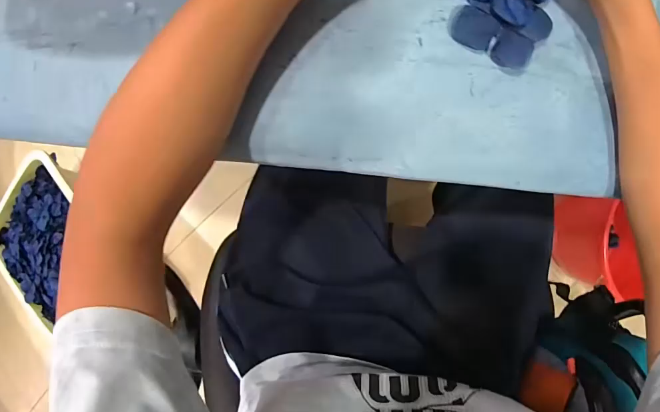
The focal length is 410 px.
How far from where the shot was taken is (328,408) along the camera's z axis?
0.260 m

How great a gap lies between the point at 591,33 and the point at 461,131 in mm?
127

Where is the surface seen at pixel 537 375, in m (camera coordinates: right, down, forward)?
(0.219, 0.195, 0.384)

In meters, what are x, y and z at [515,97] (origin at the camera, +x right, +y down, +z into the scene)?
(0.112, -0.067, 0.225)

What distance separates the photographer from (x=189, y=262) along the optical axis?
37.78 inches

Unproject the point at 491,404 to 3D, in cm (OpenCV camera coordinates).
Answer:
(10.4, 14.0, 24.3)

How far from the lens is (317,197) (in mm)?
400

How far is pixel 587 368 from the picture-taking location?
1.057ft

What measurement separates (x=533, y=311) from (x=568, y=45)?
12.06 inches

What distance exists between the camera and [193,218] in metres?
0.977

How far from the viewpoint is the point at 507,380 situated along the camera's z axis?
0.382m

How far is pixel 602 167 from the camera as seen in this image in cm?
23.5

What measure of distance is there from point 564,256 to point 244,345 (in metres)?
0.919

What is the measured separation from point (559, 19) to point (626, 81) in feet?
0.215

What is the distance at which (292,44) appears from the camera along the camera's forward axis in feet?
0.711

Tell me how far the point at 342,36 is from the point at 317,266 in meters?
0.220

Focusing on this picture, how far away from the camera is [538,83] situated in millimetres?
224

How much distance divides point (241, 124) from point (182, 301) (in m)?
0.339
